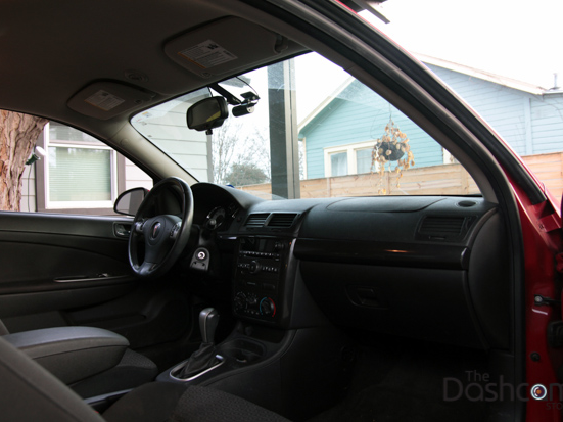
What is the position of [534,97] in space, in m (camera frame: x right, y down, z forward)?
(1.04, -0.47, 1.86)

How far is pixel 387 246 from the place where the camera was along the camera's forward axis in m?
1.67

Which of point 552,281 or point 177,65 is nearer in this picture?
point 552,281

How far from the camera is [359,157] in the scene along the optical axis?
7.17 ft

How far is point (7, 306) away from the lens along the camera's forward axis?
214cm

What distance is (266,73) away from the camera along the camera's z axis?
86.2 inches

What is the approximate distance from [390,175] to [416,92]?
967mm

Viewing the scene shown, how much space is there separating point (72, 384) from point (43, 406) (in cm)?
94

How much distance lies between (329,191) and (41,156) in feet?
10.3

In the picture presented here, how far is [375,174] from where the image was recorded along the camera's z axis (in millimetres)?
2132

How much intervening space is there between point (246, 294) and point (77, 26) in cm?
132

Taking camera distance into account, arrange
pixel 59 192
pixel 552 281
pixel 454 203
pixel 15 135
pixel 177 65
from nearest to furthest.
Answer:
1. pixel 552 281
2. pixel 454 203
3. pixel 177 65
4. pixel 15 135
5. pixel 59 192

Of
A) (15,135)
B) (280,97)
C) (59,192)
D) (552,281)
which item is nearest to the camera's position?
(552,281)

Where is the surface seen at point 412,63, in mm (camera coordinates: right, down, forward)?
(318, -358, 1096)

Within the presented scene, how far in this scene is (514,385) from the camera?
1.47 m

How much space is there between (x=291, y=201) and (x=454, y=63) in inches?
38.1

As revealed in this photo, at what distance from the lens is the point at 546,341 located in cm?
140

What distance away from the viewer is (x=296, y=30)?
0.98 m

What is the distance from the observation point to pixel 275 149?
9.23ft

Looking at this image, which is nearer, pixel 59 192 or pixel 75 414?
pixel 75 414

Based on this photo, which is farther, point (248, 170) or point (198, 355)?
point (248, 170)

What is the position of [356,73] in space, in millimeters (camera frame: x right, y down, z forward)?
(183, -339, 1104)

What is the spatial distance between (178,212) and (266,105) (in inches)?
31.4
